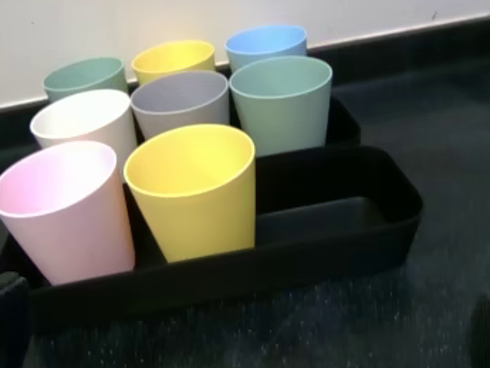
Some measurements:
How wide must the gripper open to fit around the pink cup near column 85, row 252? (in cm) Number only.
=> 6
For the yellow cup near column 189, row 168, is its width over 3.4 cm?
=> yes
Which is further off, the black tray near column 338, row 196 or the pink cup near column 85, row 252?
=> black tray
